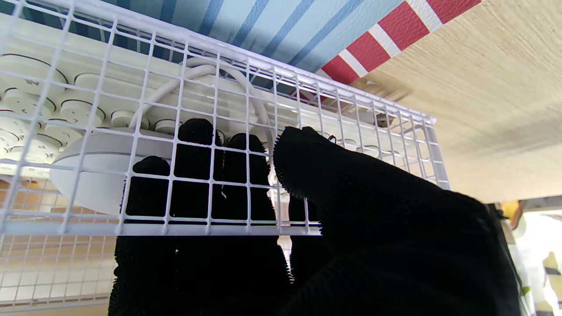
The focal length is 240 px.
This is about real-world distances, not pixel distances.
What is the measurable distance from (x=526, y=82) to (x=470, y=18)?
3.81 inches

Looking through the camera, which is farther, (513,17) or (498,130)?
(498,130)

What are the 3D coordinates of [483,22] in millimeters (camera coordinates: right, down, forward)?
(106, -69, 119)

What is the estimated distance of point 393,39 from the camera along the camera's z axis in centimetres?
12.3

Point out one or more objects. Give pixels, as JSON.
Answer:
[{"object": "mouse", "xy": [95, 169]}, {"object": "white cable", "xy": [206, 72]}]

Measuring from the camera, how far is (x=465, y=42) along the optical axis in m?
0.131

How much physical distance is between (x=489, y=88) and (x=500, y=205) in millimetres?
967

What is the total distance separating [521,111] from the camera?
0.681ft

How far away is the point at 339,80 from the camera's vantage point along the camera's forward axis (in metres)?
0.149

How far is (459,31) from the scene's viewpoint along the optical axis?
124 mm

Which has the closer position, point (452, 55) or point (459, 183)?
point (452, 55)

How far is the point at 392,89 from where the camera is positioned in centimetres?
16.5

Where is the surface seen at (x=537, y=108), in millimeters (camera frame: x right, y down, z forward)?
(228, -44, 202)

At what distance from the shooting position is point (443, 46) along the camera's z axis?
134 mm

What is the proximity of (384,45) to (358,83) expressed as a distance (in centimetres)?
2.9

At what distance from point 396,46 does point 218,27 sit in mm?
92

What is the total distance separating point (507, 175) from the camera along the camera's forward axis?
1.452 ft
